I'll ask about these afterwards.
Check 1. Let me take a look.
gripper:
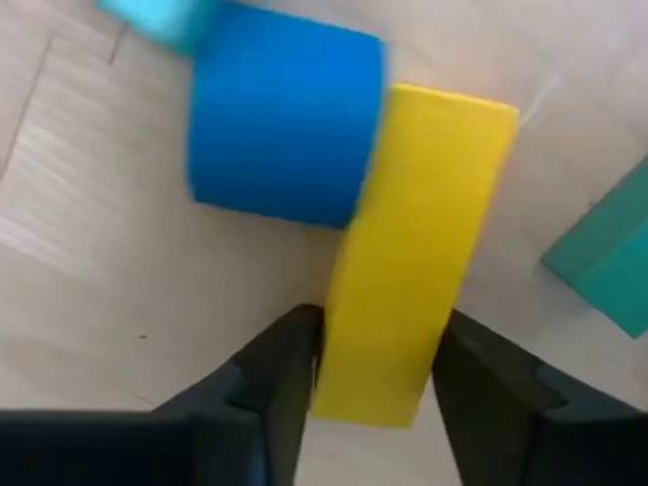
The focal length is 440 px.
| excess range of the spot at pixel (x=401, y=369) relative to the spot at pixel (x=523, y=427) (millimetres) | 31 |
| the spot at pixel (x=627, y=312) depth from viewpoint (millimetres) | 96 |
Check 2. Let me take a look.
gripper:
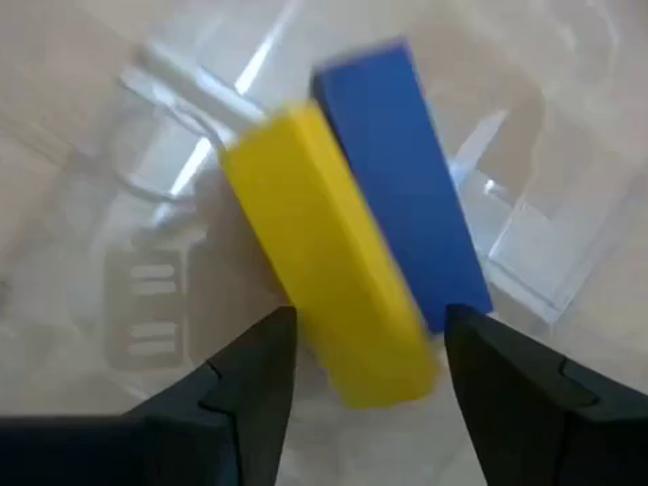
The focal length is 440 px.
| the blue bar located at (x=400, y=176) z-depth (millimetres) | 106 |
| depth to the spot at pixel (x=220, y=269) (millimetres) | 129 |
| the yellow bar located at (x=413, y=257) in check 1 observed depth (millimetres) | 83 |
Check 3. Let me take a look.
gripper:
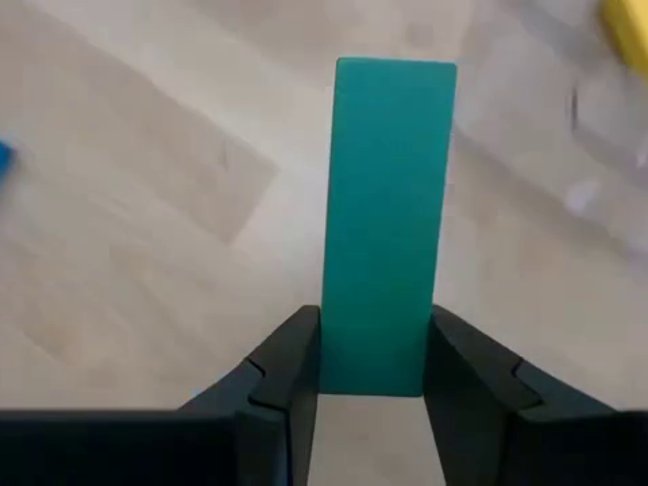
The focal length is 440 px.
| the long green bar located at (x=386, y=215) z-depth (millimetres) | 94 |
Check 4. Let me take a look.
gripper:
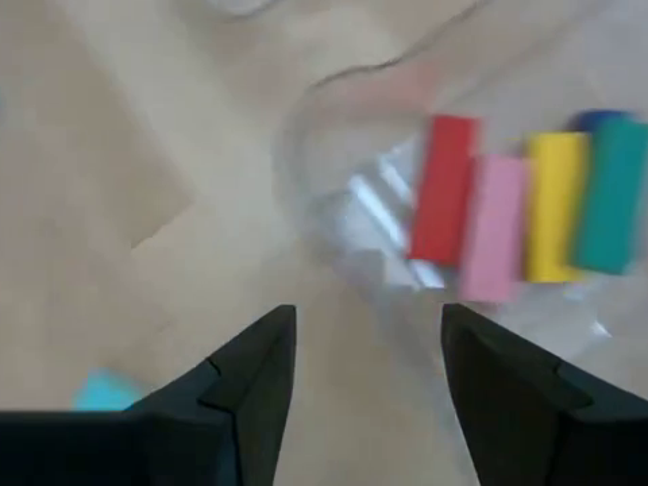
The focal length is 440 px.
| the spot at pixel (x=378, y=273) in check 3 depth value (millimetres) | 96 |
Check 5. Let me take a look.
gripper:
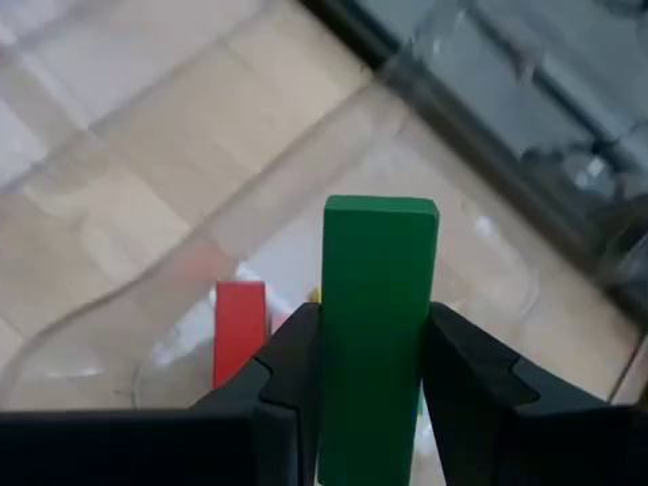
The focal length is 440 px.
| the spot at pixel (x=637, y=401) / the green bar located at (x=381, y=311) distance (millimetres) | 280 |
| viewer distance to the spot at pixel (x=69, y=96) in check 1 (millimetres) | 85 |
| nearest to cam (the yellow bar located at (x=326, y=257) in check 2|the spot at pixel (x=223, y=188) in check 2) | yellow bar located at (x=326, y=257) in check 2 |
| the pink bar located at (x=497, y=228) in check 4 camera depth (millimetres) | 213 |
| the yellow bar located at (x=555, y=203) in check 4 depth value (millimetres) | 215 |
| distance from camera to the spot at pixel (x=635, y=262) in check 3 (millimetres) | 219 |
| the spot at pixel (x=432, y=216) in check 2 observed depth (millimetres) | 108 |
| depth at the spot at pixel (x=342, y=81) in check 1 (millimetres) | 67 |
